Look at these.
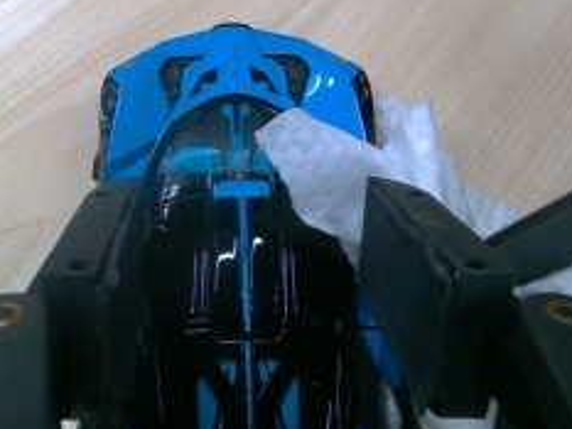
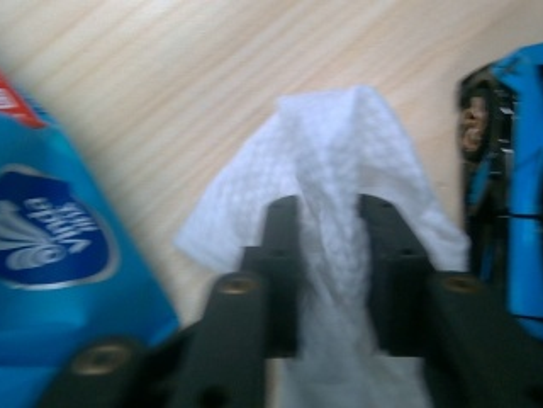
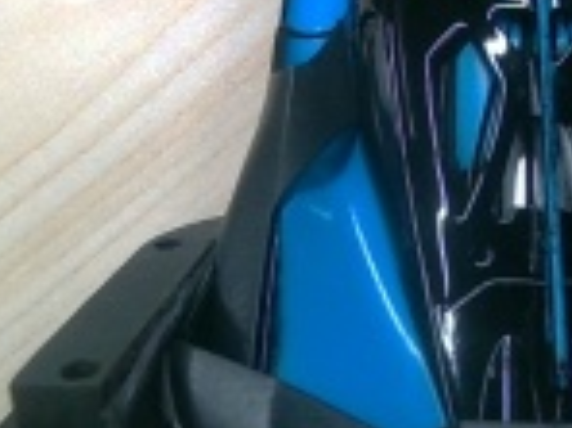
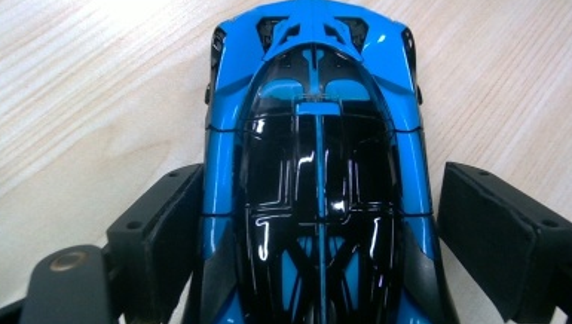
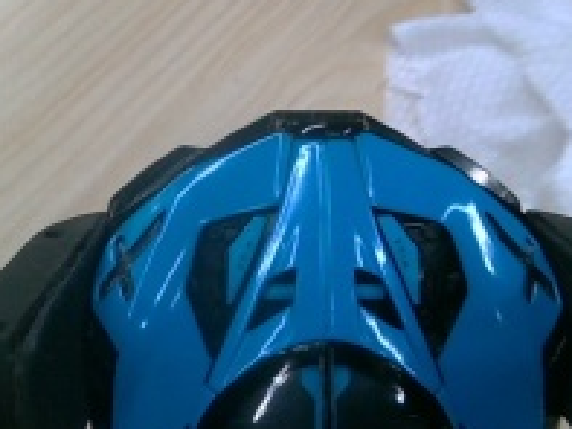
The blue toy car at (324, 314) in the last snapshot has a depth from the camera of 7.2 centimetres.
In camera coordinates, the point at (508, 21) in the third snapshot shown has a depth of 8.8 centimetres.
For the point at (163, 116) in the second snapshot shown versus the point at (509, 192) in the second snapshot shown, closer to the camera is the point at (509, 192) in the second snapshot shown.
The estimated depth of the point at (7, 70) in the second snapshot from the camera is 13.8 centimetres.
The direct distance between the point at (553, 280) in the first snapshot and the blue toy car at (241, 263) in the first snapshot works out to 5.6 centimetres.
